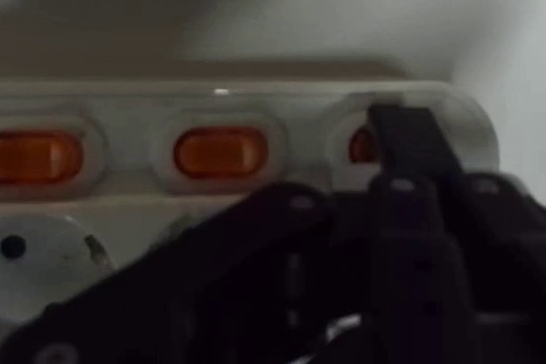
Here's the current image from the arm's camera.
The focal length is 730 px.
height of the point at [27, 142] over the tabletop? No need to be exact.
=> 37 millimetres
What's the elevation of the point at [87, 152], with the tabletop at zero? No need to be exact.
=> 37 millimetres
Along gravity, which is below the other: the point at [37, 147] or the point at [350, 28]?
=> The point at [350, 28]
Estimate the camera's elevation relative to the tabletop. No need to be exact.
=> 203 millimetres
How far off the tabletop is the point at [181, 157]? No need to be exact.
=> 37 millimetres
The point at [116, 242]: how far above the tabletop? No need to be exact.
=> 38 millimetres
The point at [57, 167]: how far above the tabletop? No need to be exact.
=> 38 millimetres
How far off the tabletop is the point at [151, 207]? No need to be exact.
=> 39 millimetres
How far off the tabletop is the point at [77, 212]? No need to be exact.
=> 39 millimetres
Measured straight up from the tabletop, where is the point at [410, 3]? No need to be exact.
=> 0 millimetres
